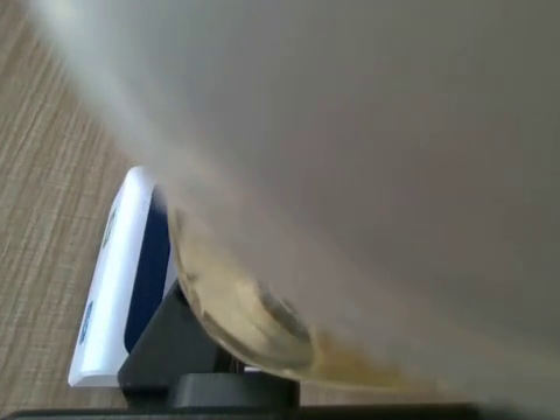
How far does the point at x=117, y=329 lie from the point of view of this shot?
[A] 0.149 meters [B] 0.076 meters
A
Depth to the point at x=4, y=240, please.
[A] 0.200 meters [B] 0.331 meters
A
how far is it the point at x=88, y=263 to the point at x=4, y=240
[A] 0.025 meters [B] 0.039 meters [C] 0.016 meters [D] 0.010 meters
B
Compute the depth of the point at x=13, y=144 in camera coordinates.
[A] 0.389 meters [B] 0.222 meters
B
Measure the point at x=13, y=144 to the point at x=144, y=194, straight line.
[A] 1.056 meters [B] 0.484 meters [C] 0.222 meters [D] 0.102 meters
D
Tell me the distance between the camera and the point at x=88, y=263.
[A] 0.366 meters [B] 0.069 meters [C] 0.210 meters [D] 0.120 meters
C
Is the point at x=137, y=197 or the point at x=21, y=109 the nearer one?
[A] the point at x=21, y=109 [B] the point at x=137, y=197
B
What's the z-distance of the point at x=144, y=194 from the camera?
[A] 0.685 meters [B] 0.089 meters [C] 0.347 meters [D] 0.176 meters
D
